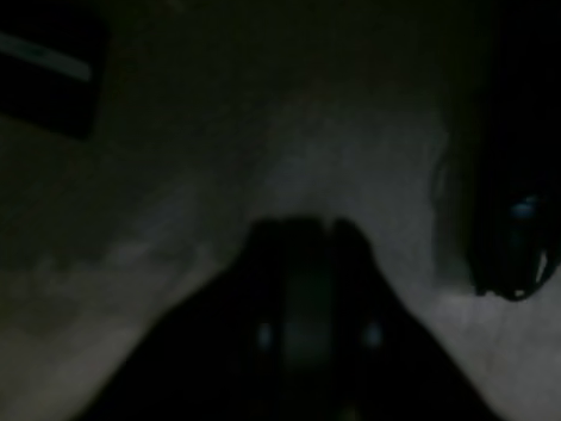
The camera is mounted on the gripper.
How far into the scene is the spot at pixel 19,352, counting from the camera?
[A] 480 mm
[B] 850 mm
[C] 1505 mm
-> [B]
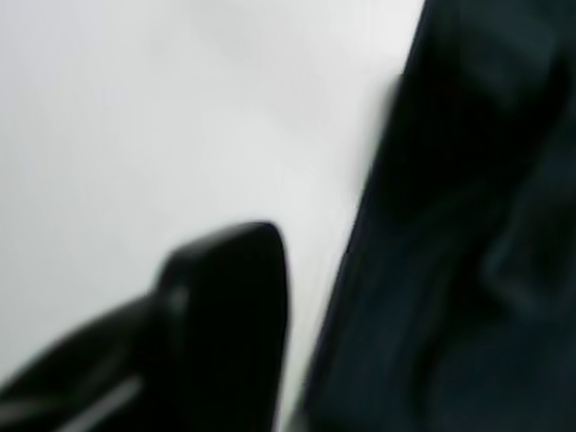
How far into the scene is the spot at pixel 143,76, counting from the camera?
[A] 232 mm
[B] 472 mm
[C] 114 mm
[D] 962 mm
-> [A]
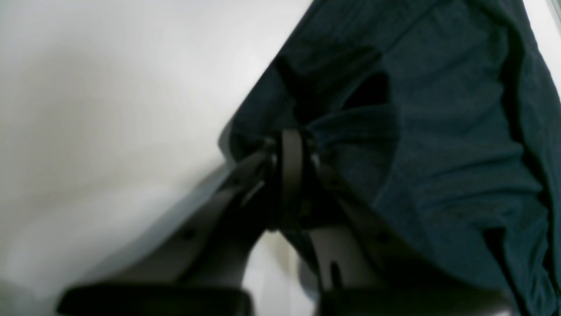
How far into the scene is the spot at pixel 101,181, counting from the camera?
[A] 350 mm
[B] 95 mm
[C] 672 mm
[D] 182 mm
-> [B]
